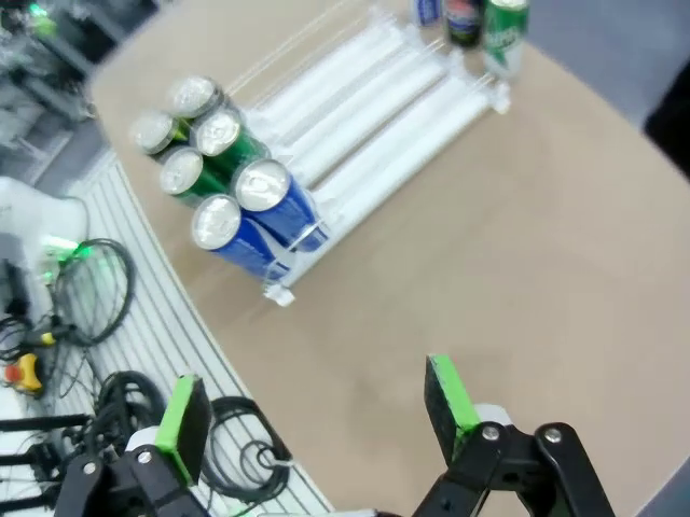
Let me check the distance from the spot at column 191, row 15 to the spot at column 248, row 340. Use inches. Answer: 26.2
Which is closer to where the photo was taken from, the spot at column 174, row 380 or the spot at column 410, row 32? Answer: spot at column 410, row 32
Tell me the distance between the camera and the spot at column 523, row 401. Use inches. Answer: 14.4
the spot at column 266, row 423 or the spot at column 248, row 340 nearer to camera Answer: spot at column 248, row 340
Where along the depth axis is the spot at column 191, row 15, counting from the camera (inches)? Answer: 25.2
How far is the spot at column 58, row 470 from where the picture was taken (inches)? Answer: 23.3
